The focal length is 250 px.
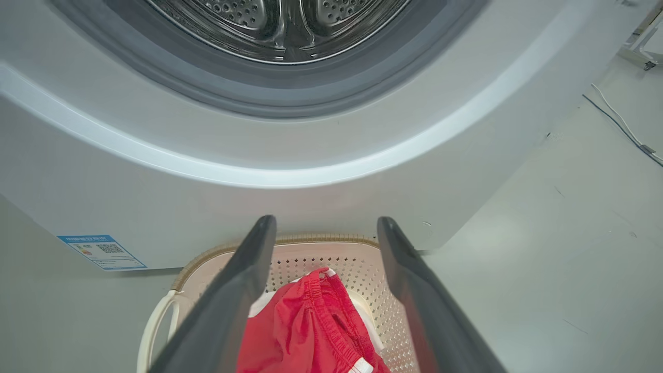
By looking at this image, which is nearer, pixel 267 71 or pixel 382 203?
pixel 267 71

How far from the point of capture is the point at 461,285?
1.489 feet

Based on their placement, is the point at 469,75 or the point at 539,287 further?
the point at 539,287

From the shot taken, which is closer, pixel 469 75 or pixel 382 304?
pixel 469 75

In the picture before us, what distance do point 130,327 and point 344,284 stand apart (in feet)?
1.024

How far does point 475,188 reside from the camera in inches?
12.67

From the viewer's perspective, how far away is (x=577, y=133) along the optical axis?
0.878 m

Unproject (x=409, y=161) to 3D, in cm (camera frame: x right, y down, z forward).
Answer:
(8.1, -2.4, 26.6)

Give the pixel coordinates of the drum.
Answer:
(279, 26)

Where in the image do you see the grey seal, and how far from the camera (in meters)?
(279, 98), 0.218 meters

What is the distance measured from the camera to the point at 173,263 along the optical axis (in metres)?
0.384

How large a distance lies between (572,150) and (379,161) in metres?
0.902

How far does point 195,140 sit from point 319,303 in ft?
0.720

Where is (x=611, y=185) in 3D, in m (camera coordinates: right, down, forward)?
(0.807, 0.000, 0.707)

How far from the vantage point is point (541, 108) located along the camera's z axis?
0.229 meters

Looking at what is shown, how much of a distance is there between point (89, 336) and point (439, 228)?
52.9 centimetres

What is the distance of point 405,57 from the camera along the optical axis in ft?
0.644

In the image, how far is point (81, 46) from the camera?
0.165 metres

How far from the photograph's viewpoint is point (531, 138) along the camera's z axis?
0.848 feet
